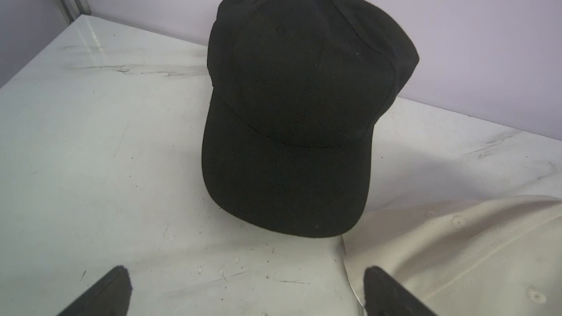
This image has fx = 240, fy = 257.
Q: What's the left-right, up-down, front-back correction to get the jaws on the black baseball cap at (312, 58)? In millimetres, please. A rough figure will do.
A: Shift 50 mm right, 60 mm up and 137 mm forward.
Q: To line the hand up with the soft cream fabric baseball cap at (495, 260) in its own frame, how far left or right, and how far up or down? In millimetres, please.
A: The sideways and vertical offset from the gripper's axis to the soft cream fabric baseball cap at (495, 260) is 159 mm right and 43 mm down.
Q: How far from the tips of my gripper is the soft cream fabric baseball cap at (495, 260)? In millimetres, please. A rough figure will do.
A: The gap is 170 mm.
